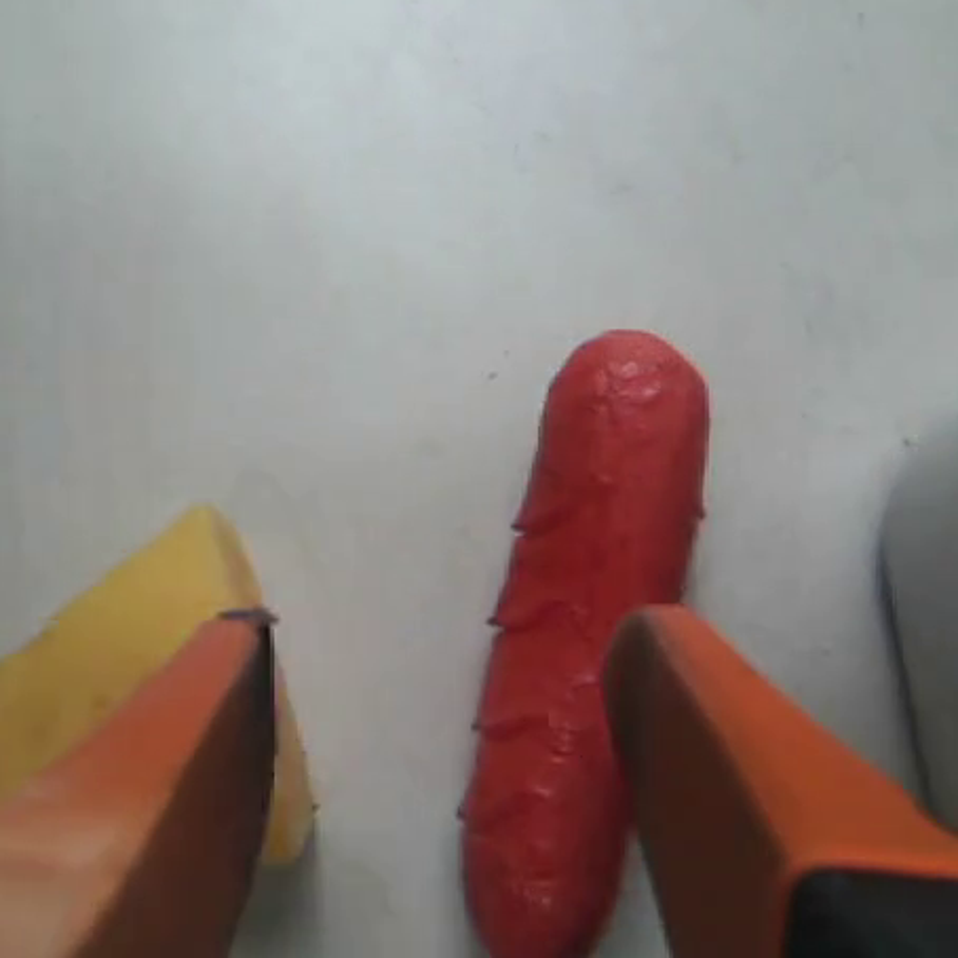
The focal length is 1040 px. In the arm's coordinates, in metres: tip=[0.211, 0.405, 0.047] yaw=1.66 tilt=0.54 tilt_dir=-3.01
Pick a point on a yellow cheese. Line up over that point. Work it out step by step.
Yellow cheese: pixel (104, 684)
Where the gripper would land: (457, 657)
Gap right in the picture ≈ -0.049 m
Gap up in the picture ≈ -0.003 m
Picture right, in the arm's axes = (cos(yaw), sin(yaw)) = (cos(1.66), sin(1.66)) = (-0.089, 0.996)
Picture up, in the arm's axes = (-sin(yaw), cos(yaw)) = (-0.996, -0.089)
Move = gap right × picture right + gap up × picture up = -0.049 × (-0.089, 0.996) + (-0.003) × (-0.996, -0.089) = (0.007, -0.049) m
Goal = tip + move = (0.211, 0.405) + (0.007, -0.049) = (0.218, 0.356) m
Length of the move = √(0.007² + (-0.049)²) = 0.049 m
Lined up to begin with (within 0.02 m)? 0.049 ≥ 0.02, so no
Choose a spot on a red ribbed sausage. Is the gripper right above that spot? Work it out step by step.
Red ribbed sausage: pixel (602, 581)
Where the gripper would land: (457, 657)
Gap right in the picture ≈ 0.021 m
Gap up in the picture ≈ 0.013 m
Picture right, in the arm's axes = (cos(yaw), sin(yaw)) = (cos(1.66), sin(1.66)) = (-0.089, 0.996)
Picture up, in the arm's axes = (-sin(yaw), cos(yaw)) = (-0.996, -0.089)
Move = gap right × picture right + gap up × picture up = 0.021 × (-0.089, 0.996) + 0.013 × (-0.996, -0.089) = (-0.015, 0.020) m
Goal = tip + move = (0.211, 0.405) + (-0.015, 0.020) = (0.196, 0.425) m
Length of the move = √((-0.015)² + 0.020²) = 0.025 m
Lined up (within 0.02 m)? 0.025 ≥ 0.02, so no
